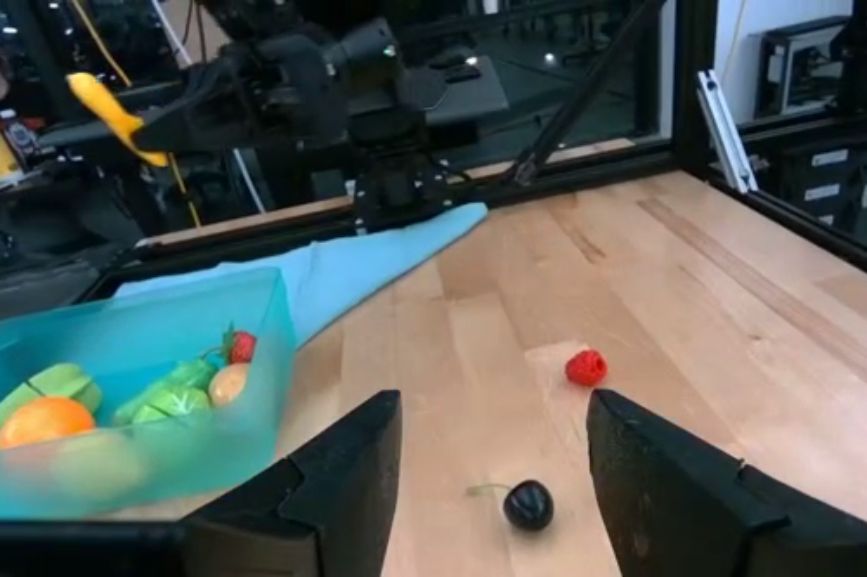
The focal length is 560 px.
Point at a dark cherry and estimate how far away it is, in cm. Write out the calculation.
Pixel: (529, 503)
Edge pixels: (512, 524), (547, 490)
Size in pixels = sqrt((547 - 512)^2 + (524 - 490)^2) = 49 px
Physical size ≈ 2.4 cm
Depth = focal length * physical size / size in pixels = 560 * 2.4 / 49 = 27.4 cm
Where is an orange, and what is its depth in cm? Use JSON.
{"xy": [51, 418], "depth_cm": 36.6}
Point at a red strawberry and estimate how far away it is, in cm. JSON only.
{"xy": [586, 366], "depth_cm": 36.7}
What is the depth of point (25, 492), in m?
0.330
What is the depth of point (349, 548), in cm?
7.1
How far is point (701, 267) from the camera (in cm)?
48.0
